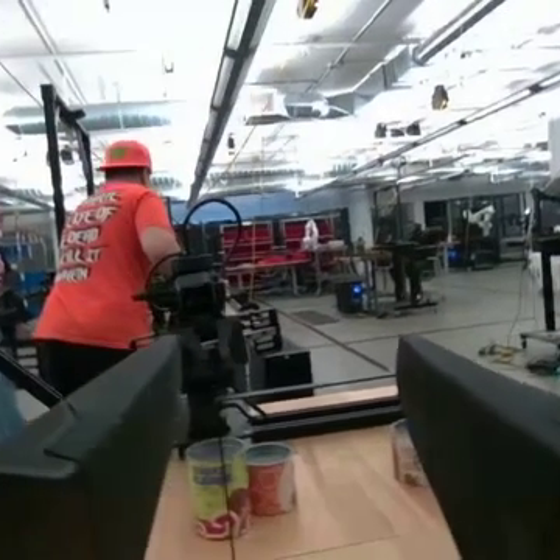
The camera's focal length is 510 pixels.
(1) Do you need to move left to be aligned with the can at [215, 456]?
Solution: Yes
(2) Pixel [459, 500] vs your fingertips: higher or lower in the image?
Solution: Lower
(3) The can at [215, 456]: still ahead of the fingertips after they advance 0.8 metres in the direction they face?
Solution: No
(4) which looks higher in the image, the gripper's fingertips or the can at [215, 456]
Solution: The gripper's fingertips
